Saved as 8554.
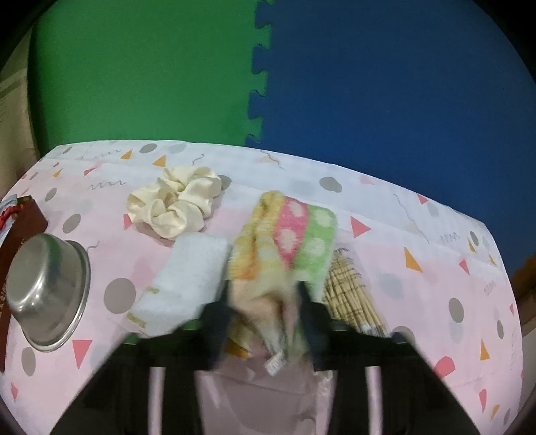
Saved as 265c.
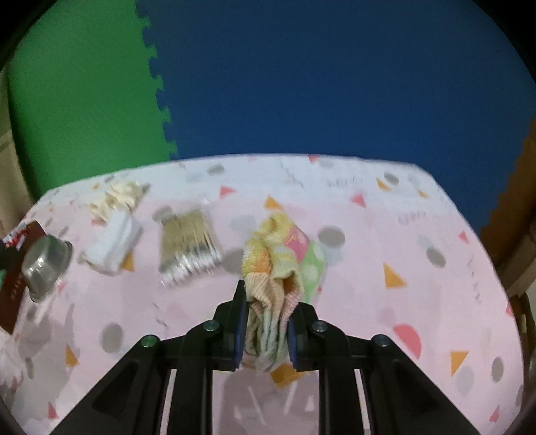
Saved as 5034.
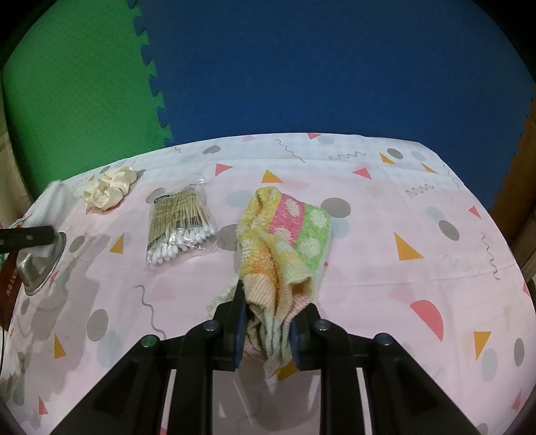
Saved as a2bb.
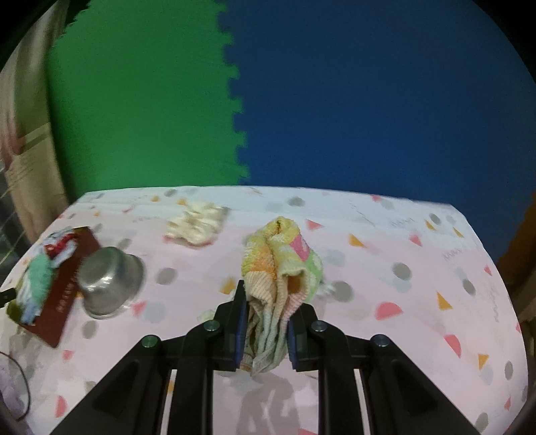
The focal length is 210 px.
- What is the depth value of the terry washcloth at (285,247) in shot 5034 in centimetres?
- 10.2 centimetres
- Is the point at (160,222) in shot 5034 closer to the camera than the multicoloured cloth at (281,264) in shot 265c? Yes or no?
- no
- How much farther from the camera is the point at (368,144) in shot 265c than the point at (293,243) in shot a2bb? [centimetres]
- 20.4 centimetres
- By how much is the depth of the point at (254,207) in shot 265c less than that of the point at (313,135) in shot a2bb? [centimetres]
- 9.7 centimetres
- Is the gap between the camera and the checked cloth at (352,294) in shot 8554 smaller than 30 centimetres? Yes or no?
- yes
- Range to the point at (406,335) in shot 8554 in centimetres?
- 12.7 centimetres
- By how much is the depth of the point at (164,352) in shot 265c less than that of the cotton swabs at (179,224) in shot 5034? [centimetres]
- 10.7 centimetres
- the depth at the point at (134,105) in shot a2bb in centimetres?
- 36.1 centimetres
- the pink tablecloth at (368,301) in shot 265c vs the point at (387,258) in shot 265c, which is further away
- the point at (387,258) in shot 265c
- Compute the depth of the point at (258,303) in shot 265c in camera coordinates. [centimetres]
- 9.2 centimetres
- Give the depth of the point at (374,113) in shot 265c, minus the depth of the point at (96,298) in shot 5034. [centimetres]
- 15.6 centimetres
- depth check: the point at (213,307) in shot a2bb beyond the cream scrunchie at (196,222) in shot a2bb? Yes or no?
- no
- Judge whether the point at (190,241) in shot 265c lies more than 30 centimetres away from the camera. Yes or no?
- no
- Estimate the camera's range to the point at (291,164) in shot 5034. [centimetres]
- 26.3 centimetres
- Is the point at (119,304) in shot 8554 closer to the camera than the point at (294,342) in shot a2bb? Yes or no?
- no
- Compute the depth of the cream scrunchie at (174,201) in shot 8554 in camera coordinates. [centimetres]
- 17.5 centimetres
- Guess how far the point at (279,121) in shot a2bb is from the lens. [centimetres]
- 35.6 centimetres
